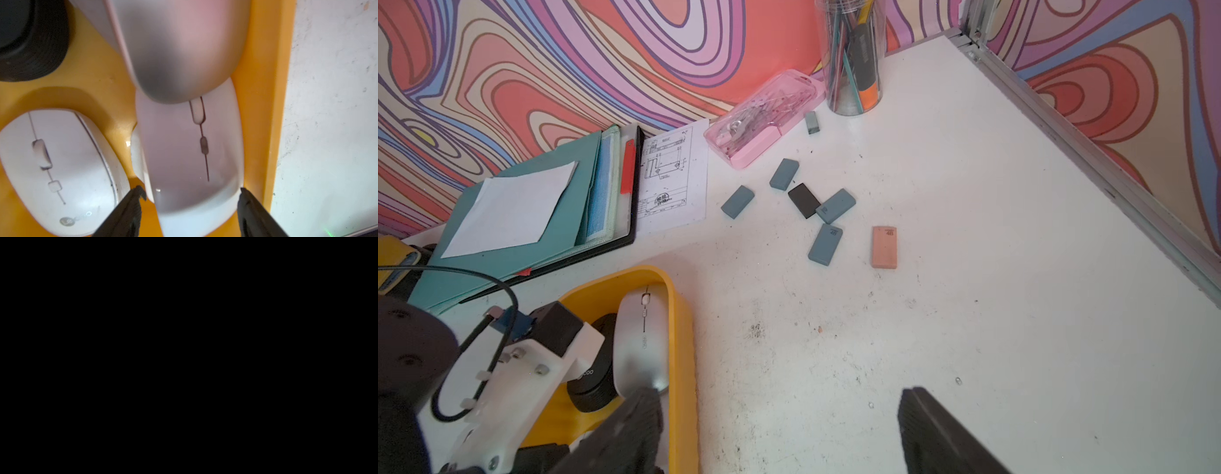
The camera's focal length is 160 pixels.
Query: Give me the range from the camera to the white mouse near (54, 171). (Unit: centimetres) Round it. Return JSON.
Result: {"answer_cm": 11}
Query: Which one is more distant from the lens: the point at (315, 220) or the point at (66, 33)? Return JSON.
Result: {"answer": "point at (315, 220)"}
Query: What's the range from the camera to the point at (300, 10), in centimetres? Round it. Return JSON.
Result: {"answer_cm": 12}
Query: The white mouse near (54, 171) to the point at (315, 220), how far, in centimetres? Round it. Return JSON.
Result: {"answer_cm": 32}
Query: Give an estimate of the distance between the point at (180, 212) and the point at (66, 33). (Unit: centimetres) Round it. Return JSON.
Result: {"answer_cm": 11}
